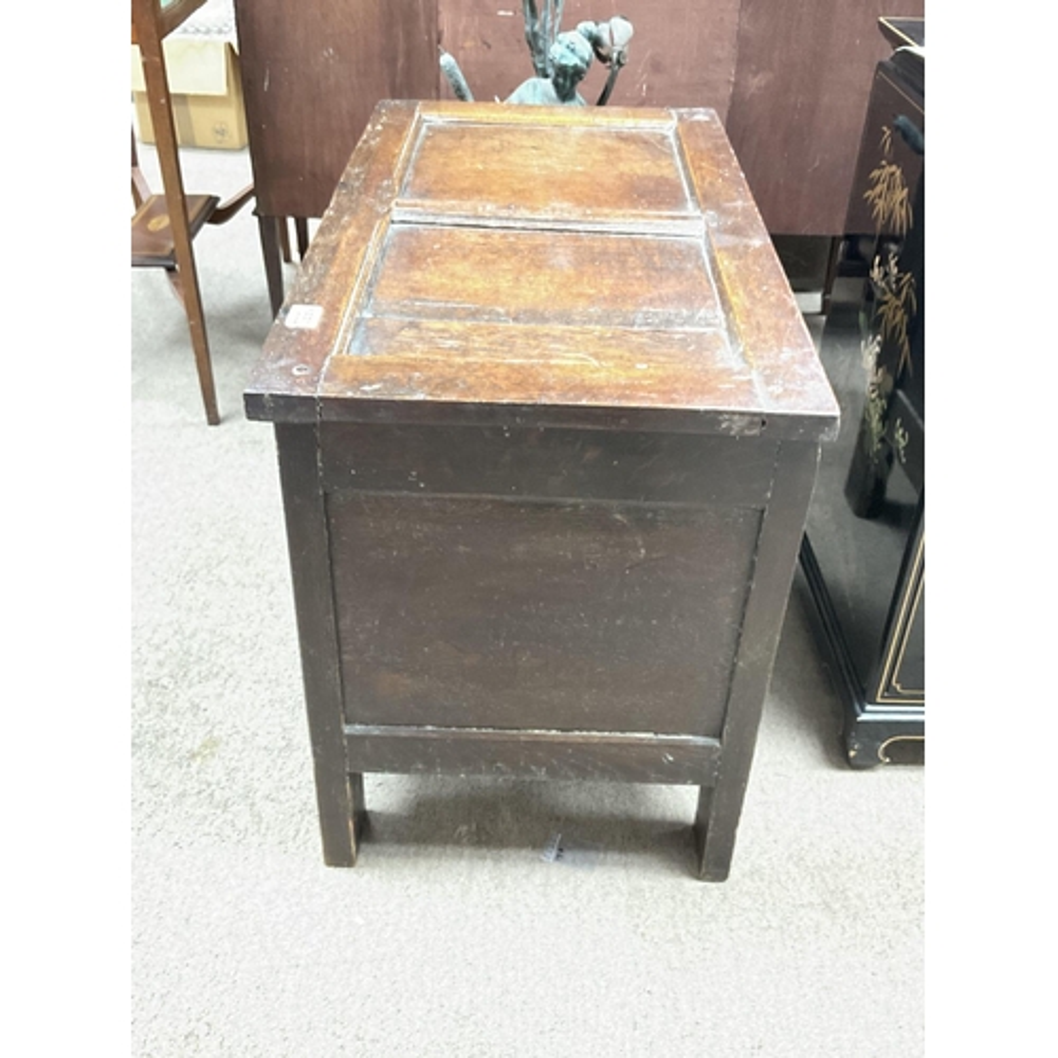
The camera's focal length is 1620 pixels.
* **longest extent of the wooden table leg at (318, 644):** 0.42 m
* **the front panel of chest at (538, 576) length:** 0.39 m
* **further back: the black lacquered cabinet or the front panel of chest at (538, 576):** the black lacquered cabinet
